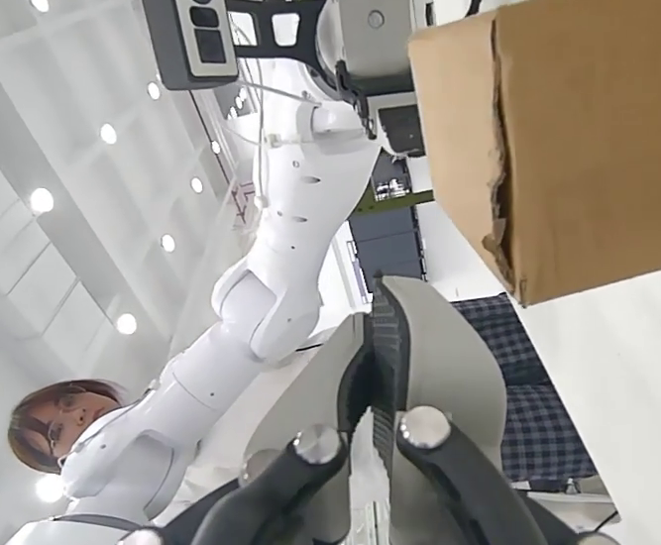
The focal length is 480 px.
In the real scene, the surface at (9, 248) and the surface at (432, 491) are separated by 493.6 cm, point to point.
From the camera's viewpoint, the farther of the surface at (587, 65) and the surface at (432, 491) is the surface at (587, 65).
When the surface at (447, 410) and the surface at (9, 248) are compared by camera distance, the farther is the surface at (9, 248).
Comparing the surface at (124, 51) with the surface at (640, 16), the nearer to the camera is the surface at (640, 16).
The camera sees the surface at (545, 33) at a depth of 10.0 cm.
